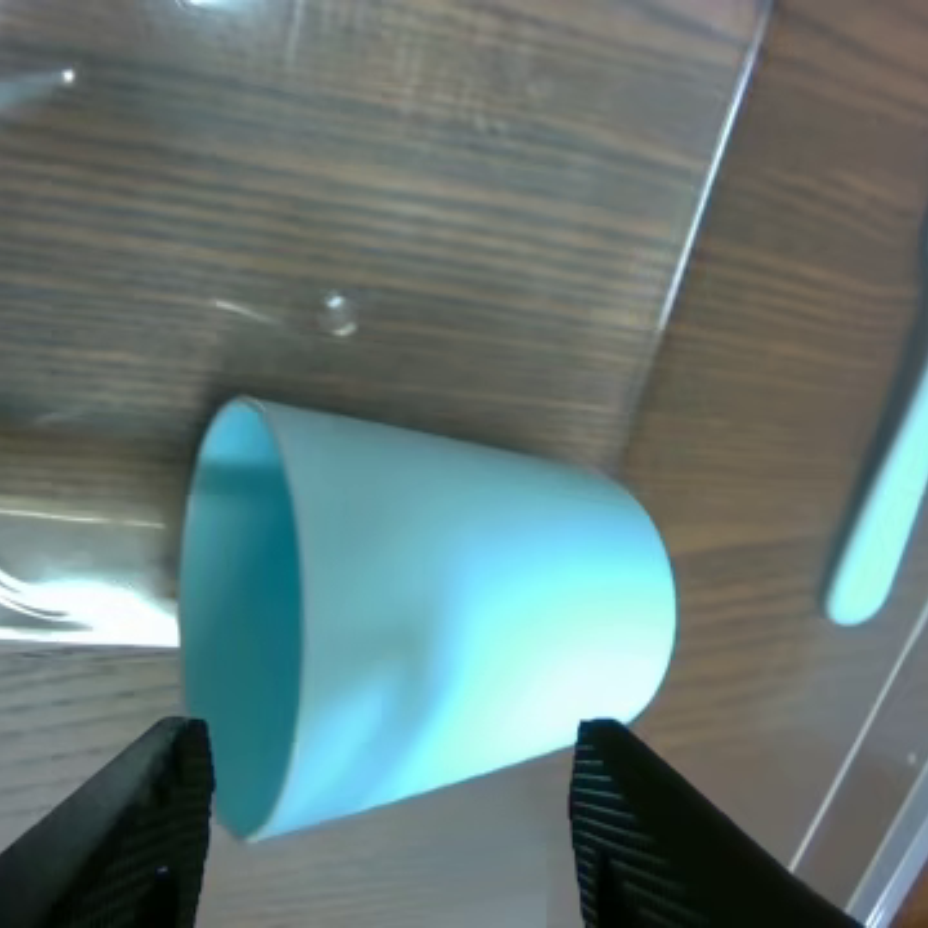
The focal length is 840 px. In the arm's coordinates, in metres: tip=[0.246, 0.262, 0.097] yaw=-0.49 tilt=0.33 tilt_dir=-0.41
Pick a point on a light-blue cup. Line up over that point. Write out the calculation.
Light-blue cup: at (434, 619)
Where the gripper would land: (237, 467)
Error right in the picture ≈ 0.022 m
Error up in the picture ≈ -0.007 m
Picture right, in the arm's axes = (cos(yaw), sin(yaw)) = (cos(-0.49), sin(-0.49)) = (0.882, -0.471)
Picture up, in the arm's axes = (-sin(yaw), cos(yaw)) = (0.471, 0.882)
Move = error right × picture right + error up × picture up = 0.022 × (0.882, -0.471) + (-0.007) × (0.471, 0.882) = (0.016, -0.017) m
Target = tip + move = (0.246, 0.262) + (0.016, -0.017) = (0.262, 0.245) m
Length of the move = √(0.016² + (-0.017)²) = 0.023 m
Lined up to begin with (within 0.02 m)? 0.023 ≥ 0.02, so no
